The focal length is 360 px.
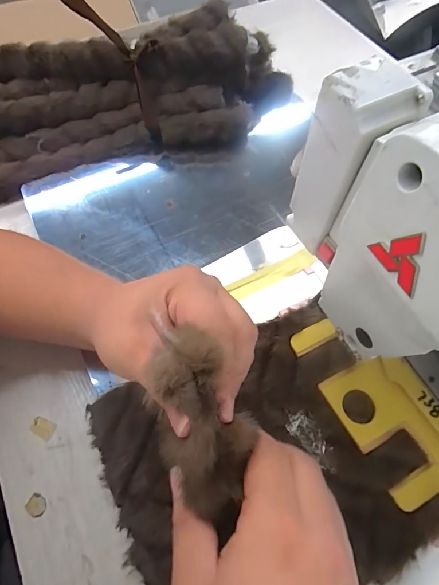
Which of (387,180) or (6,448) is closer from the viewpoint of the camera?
(387,180)

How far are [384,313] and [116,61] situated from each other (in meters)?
0.477

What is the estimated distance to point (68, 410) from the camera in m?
0.372

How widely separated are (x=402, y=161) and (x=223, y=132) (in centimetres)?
39.5

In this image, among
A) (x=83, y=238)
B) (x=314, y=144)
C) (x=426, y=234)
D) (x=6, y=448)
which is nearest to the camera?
(x=426, y=234)

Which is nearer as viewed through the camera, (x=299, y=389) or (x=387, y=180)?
(x=387, y=180)

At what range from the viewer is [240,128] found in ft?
1.734

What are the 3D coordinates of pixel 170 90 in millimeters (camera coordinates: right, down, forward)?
(-71, -285, 511)

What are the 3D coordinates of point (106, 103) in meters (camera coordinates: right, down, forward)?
(-0.160, -0.265, 0.506)

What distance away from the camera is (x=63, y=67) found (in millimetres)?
496

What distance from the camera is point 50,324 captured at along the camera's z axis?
31.1cm

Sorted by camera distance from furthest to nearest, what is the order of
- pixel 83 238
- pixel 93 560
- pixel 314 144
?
pixel 83 238, pixel 93 560, pixel 314 144

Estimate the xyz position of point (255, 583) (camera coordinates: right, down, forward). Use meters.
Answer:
(0.015, 0.125, 0.152)

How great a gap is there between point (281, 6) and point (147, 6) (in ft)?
1.229

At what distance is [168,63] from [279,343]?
1.306 ft

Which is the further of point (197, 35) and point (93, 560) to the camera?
point (197, 35)

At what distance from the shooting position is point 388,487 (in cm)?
31.8

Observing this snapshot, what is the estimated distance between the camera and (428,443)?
336 millimetres

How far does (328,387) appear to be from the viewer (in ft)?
1.172

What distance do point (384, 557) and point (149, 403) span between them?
0.753ft

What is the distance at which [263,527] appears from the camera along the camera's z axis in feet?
0.545

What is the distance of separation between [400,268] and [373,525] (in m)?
0.229

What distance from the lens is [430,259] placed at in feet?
0.612
